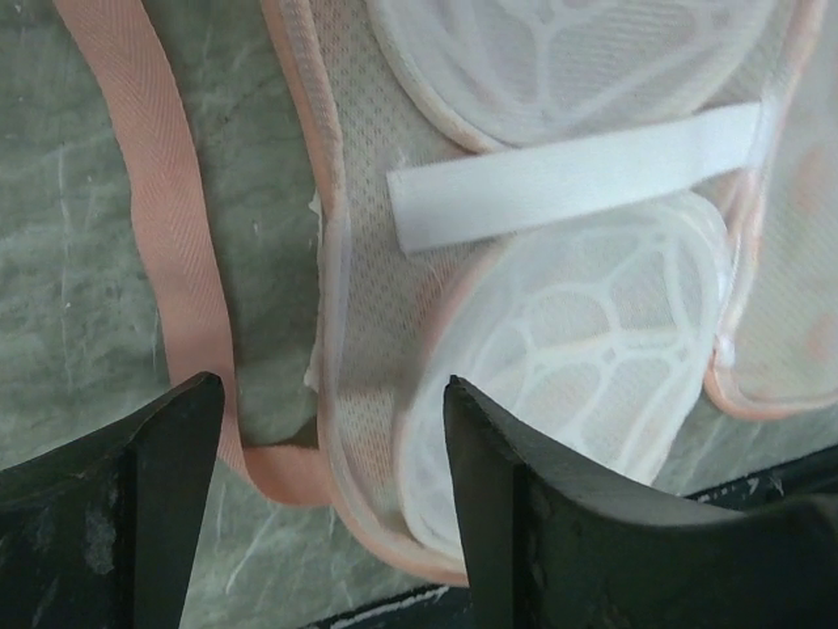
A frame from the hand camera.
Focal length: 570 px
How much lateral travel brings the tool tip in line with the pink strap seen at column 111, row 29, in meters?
That's 0.050 m left.

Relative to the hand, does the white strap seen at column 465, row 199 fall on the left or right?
My answer: right.

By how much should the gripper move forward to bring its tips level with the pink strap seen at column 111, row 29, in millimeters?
That'd be 52 mm.

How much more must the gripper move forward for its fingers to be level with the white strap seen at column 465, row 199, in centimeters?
Something like 4.4 cm.

